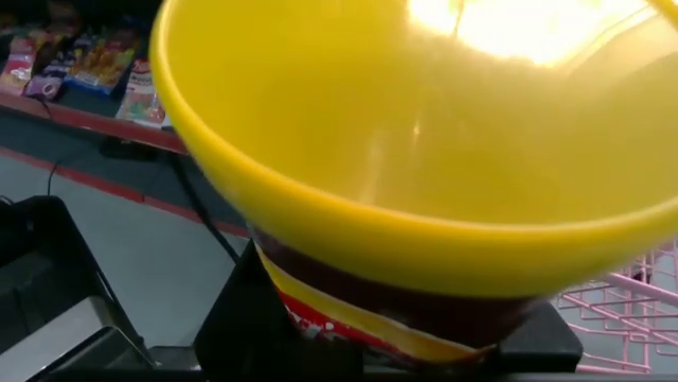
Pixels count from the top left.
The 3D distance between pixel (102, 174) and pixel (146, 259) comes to 38.4 centimetres.
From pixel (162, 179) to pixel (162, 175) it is 1.6 centimetres.
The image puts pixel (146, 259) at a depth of 106.6 centimetres.
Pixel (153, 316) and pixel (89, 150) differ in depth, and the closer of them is pixel (153, 316).
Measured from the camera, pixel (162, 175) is 115.3 centimetres away.
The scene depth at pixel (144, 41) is 83.9 centimetres.
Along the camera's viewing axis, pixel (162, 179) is 114.7 centimetres out.
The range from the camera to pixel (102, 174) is 120.9 centimetres.
